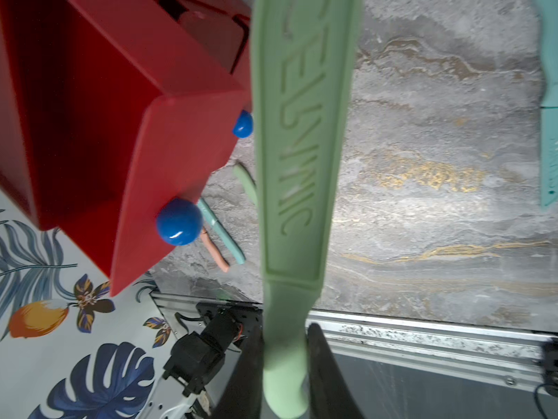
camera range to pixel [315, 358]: 76 mm
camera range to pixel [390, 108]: 240 mm
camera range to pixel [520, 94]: 191 mm
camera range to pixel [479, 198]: 234 mm
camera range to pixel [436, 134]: 230 mm
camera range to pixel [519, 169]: 211 mm
